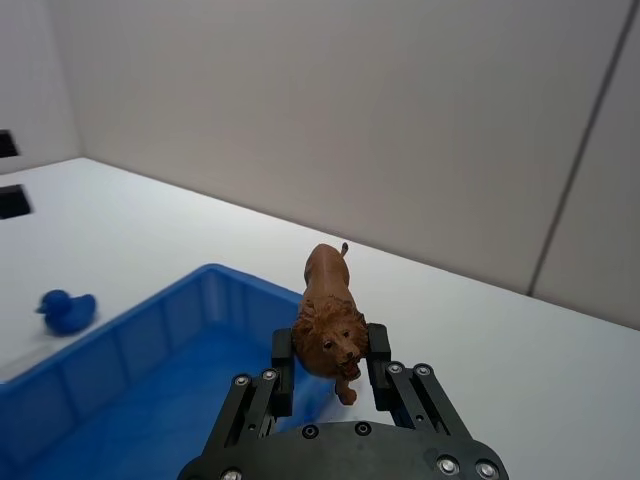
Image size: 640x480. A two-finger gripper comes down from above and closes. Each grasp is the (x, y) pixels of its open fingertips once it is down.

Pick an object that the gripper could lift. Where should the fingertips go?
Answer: [[22, 336], [112, 295]]

